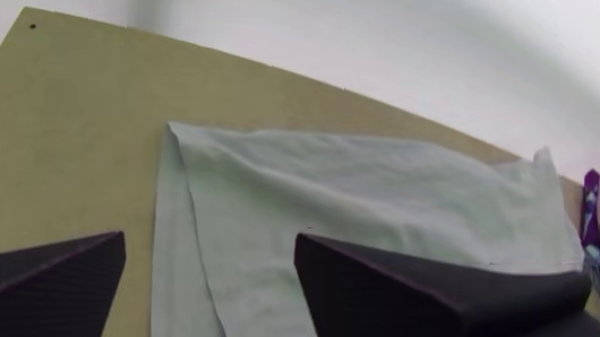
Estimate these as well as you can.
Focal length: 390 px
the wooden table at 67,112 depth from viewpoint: 11.7in
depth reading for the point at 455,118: 23.5in
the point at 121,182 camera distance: 11.6in
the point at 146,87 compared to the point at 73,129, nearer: the point at 73,129
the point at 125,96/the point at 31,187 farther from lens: the point at 125,96
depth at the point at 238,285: 12.0in
